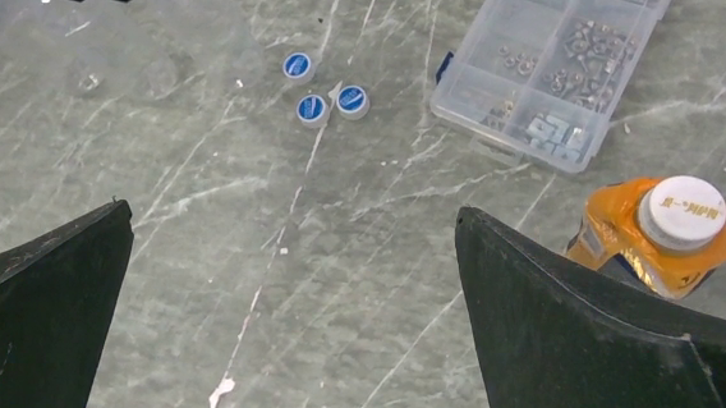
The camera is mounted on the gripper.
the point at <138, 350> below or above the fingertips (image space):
below
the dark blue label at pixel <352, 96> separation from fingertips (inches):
15.5
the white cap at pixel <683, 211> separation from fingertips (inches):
7.5
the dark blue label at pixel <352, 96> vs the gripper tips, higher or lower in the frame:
higher
